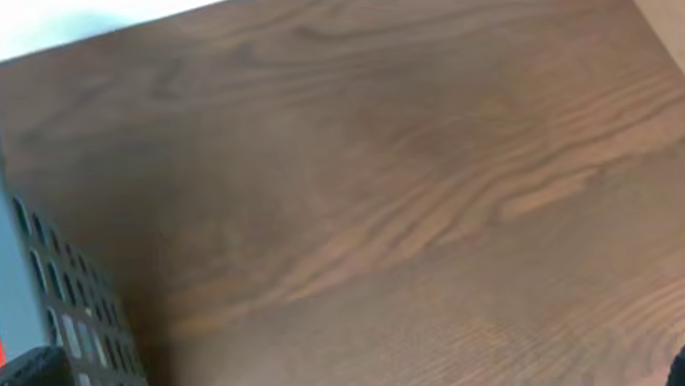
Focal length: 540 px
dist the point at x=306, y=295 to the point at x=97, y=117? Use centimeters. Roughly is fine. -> Close to 29 centimeters.
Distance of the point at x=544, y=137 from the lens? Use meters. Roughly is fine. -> Estimated at 0.56 meters.
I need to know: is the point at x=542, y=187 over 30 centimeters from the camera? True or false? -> True
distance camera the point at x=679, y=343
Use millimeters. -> Estimated at 481 millimeters.
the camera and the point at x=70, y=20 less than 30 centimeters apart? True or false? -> False
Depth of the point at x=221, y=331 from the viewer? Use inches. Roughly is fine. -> Its depth is about 20 inches.
